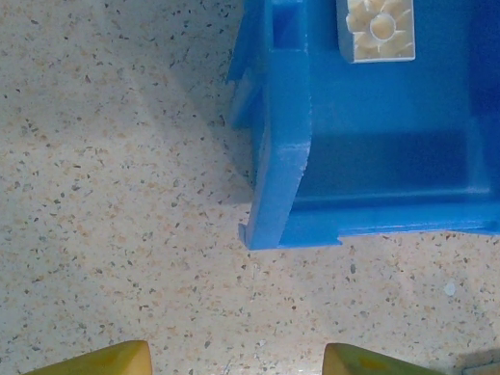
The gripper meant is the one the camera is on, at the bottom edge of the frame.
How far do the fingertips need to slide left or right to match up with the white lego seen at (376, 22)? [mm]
Close to 68 millimetres to the right.
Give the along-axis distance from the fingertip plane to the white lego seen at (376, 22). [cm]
I'd say 14.5 centimetres.
